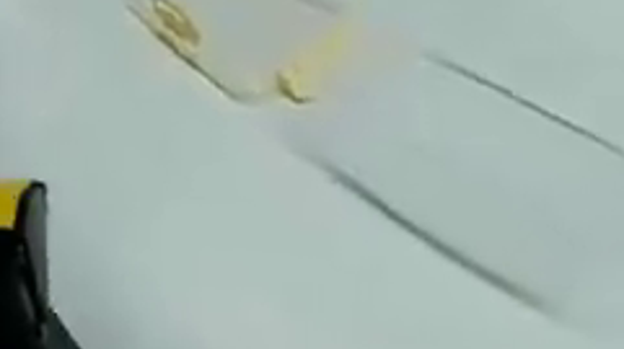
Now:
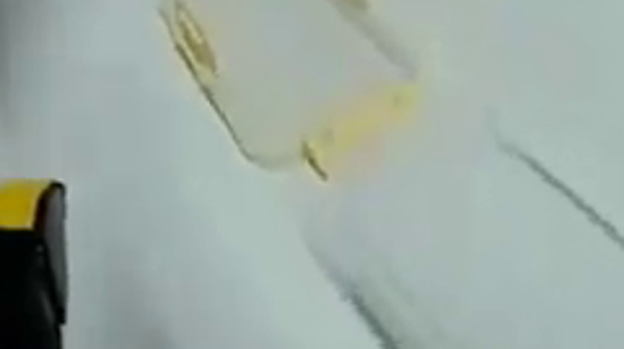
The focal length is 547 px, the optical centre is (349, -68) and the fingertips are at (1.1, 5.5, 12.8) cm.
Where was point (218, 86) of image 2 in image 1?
[199, 52]
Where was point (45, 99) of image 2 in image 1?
[45, 96]
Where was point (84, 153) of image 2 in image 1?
[98, 125]
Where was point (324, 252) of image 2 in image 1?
[314, 152]
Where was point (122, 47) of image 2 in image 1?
[105, 42]
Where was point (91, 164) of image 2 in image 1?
[106, 132]
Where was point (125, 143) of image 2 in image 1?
[131, 110]
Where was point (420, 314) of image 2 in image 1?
[406, 187]
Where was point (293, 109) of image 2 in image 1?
[264, 58]
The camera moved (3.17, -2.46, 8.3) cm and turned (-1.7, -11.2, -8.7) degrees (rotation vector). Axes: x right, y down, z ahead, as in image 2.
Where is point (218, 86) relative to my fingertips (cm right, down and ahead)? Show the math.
Match in image 1: (199, 52)
Lens distortion: small
Corrected for the turn = (199, 52) rotated by (1.7, 11.2, 8.7) degrees = (295, 16)
Parallax in x = 295 - 218 = 77 px
Pixels from centre = 295 - 349 = -54 px
Depth = (focal length * move right - pixels from centre * move ahead) / parallax = (547 * 3.17 - (-54) * 8.3) / 77 = (1733.99 - (-448.2)) / 77 = 2182.19 / 77 = 28.3 cm
Right of the camera ~ -7.1 cm
Down from the camera ~ 8.4 cm
From the fingertips = (right, down, depth) - fingertips = (-7.1, 8.4, 28.3) - (1.1, 5.5, 12.8) = (-8.2, 2.9, 15.5) cm
Between the fingers? no
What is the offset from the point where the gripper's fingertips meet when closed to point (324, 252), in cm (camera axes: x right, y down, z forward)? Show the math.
Match in image 1: (314, 152)
Lens distortion: too large to triangulate
Depth ~ 20.6 cm
Right of the camera ~ -1.1 cm
Down from the camera ~ 13.8 cm
From the fingertips = (right, down, depth) - fingertips = (-1.1, 13.8, 20.6) - (1.1, 5.5, 12.8) = (-2.2, 8.3, 7.8) cm
Between the fingers? no
